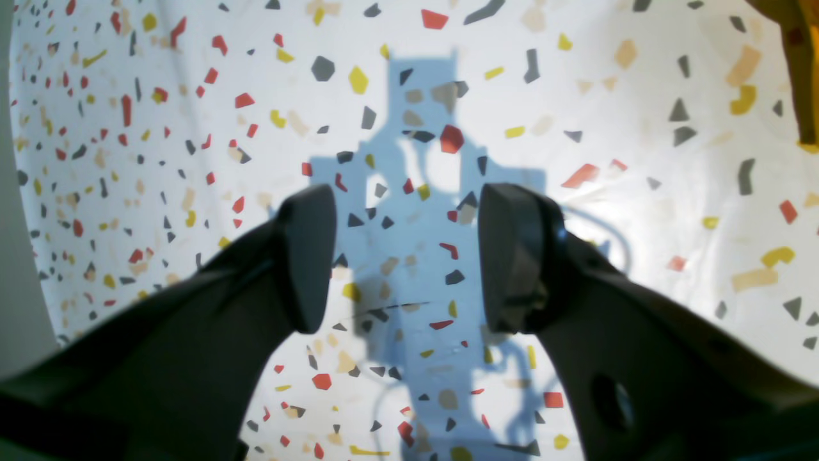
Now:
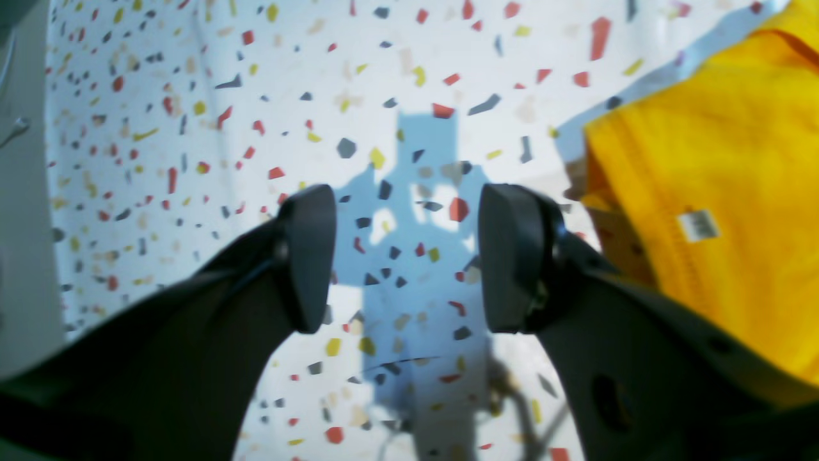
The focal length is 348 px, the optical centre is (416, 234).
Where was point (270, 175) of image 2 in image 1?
[237, 103]
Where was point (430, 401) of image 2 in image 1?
[420, 347]
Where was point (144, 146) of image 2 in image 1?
[93, 72]
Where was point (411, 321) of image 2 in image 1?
[399, 265]
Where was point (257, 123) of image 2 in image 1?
[217, 38]
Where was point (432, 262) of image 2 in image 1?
[422, 200]
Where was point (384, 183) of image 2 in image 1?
[367, 110]
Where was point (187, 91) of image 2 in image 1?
[136, 3]
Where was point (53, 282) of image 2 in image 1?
[23, 228]
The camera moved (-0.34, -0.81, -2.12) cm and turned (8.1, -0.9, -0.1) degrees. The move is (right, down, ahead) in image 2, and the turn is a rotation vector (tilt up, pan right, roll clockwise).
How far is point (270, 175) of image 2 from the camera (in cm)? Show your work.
Match in image 1: (237, 103)
Lens distortion: small
Corrected for the turn = (237, 103) rotated by (-8.1, 0.9, 0.1) degrees = (251, 157)
Parallax in x = 251 - 270 = -19 px
Pixels from centre = 251 - 416 = -165 px
Depth = (focal length * move right - pixels from centre * move ahead) / parallax = (348 * (-0.34) - (-165) * (-2.12)) / (-19) = (-118.32 - 349.8) / (-19) = -468.12 / (-19) = 24.6 cm
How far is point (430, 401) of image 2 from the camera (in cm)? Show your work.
Match in image 1: (420, 347)
Lens distortion: small
Corrected for the turn = (420, 347) rotated by (-8.1, 0.9, 0.1) degrees = (426, 404)
Parallax in x = 426 - 430 = -4 px, too small to triangulate
Estimated depth ~ 21.2 cm
